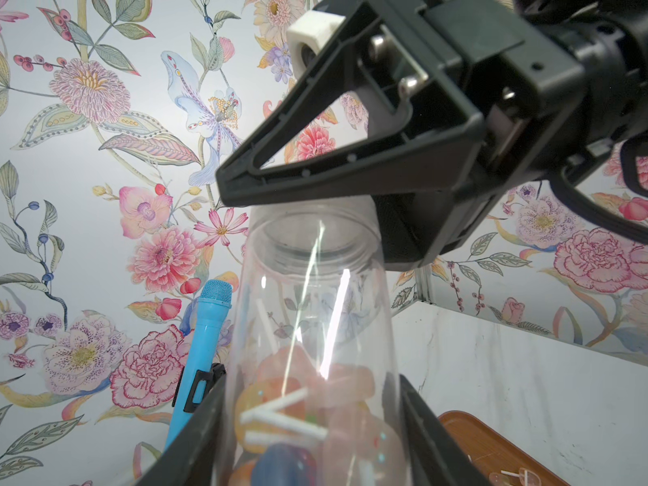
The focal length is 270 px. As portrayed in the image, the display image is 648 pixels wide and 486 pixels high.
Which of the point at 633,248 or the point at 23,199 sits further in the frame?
the point at 633,248

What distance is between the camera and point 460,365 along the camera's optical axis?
1.904 ft

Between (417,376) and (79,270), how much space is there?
2.134 ft

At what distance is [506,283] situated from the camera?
0.728 metres

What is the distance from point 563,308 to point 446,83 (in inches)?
31.15

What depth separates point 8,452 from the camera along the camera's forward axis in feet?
1.311

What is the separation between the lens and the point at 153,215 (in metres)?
0.491

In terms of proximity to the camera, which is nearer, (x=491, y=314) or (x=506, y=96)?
(x=506, y=96)

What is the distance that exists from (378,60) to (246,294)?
0.080 metres

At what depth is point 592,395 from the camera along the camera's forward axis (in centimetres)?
46.6

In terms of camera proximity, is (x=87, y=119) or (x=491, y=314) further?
(x=491, y=314)

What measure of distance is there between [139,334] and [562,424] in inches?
27.85

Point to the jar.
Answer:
(307, 294)

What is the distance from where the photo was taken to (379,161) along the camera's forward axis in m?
0.075

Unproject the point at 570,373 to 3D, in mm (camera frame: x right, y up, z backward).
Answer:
(445, -220, -515)

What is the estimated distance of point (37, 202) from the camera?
1.322 ft

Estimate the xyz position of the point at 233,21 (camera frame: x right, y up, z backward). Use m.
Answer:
(-0.191, 0.438, -0.559)

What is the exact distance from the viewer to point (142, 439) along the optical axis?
498mm
